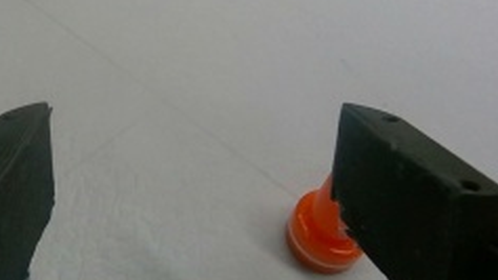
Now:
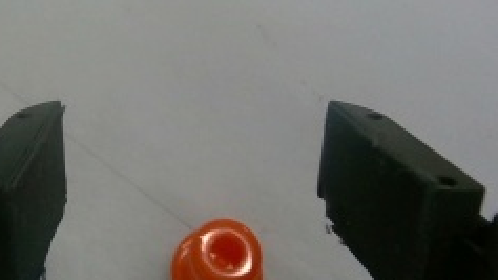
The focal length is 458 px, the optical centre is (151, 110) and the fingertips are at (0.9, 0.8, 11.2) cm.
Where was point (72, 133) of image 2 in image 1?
[193, 118]
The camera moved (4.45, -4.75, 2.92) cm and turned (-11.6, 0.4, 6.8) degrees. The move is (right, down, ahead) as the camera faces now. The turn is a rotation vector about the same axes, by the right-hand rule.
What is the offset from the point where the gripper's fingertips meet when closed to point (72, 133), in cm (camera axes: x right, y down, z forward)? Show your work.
Same point in image 1: (193, 118)
Lens distortion: small
Without the rotation = (193, 118) rotated by (11.6, -0.4, -6.8) degrees = (186, 20)
Parallax in x = 186 - 72 = 114 px
Pixels from centre = 186 - 151 = 35 px
Depth = (focal length * move right - pixels from centre * move ahead) / parallax = (458 * 4.45 - 35 * 2.92) / 114 = (2038.1 - 102.2) / 114 = 1935.9 / 114 = 17.0 cm
Right of the camera = (x - centre x) * depth / focal length = (72 - 151) * 17.0 / 458 = -2.9 cm
Down from the camera = (y - centre y) * depth / focal length = (133 - 110) * 17.0 / 458 = 0.9 cm
Offset = (right, down, depth) - fingertips = (-2.9, 0.9, 17.0) - (0.9, 0.8, 11.2) = (-3.8, 0.1, 5.8) cm
Is that point where the fingertips would close? no
